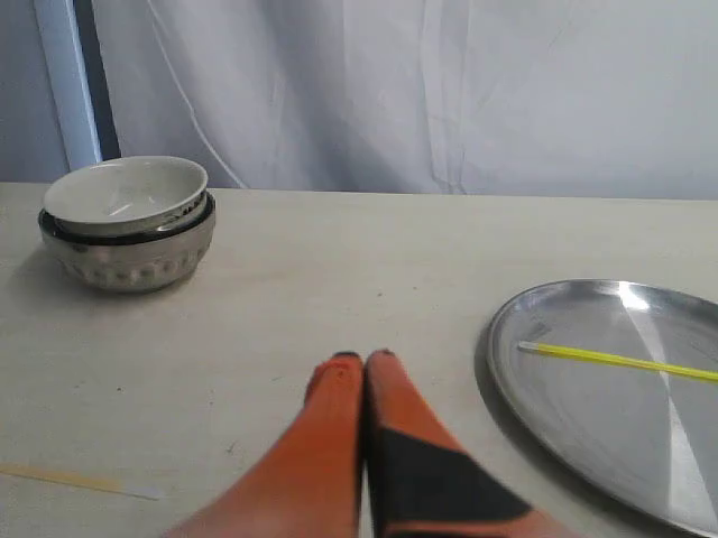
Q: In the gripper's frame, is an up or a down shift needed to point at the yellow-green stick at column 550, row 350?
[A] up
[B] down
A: B
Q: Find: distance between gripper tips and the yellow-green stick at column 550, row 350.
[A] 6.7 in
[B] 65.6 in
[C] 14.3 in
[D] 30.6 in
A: C
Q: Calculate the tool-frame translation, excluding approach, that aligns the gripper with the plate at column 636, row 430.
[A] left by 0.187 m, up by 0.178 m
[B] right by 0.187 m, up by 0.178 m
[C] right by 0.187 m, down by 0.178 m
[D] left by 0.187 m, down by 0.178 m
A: C
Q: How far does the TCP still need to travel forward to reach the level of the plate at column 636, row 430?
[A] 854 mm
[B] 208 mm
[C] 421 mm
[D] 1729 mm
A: B
